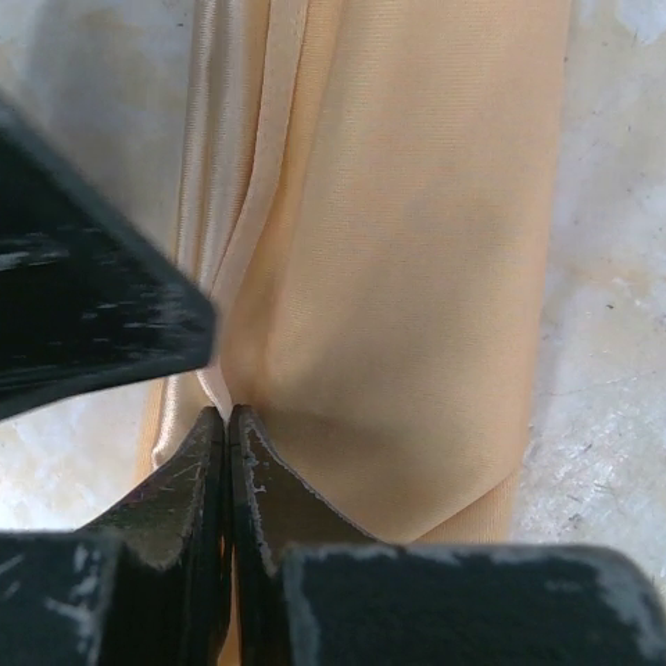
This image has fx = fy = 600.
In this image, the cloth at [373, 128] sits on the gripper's right.
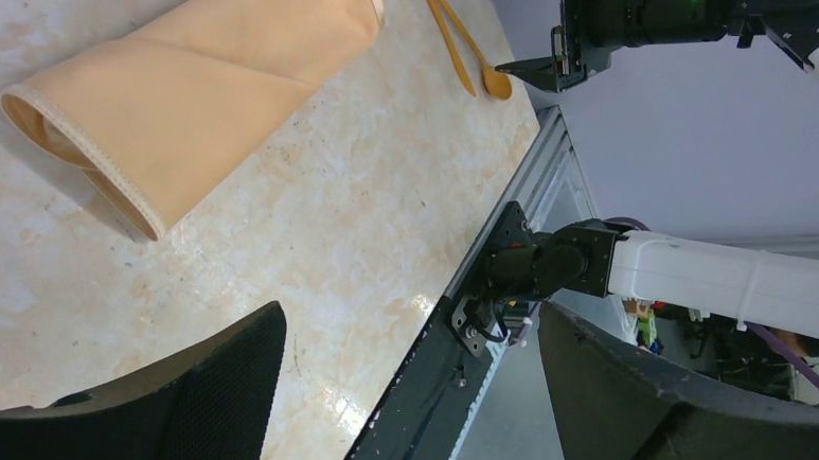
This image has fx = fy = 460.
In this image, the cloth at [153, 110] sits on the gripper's left.
